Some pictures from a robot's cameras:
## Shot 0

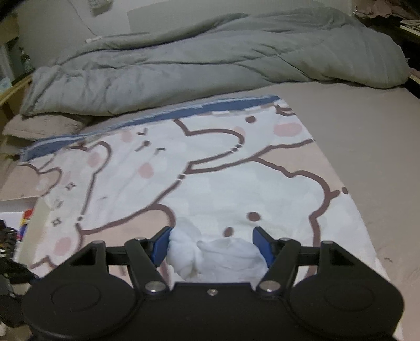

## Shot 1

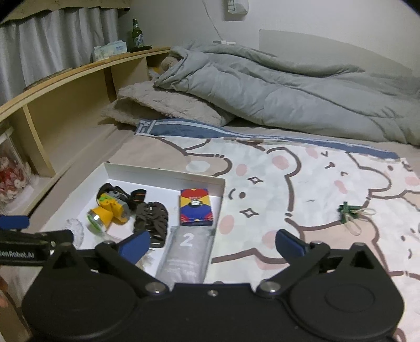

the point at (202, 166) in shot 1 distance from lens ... 51.5 cm
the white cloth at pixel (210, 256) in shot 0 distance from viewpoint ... 11.5 cm
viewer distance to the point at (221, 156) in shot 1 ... 53.7 cm
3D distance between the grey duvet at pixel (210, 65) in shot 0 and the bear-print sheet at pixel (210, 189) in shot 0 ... 45.8 cm
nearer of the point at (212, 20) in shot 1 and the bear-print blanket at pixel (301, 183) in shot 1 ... The bear-print blanket at pixel (301, 183) in shot 1
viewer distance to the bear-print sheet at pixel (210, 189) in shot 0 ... 33.0 cm
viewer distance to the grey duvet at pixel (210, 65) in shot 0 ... 56.3 cm
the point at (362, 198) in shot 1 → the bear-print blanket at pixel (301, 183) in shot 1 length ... 16.8 cm
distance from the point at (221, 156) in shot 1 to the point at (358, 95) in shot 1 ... 67.0 cm
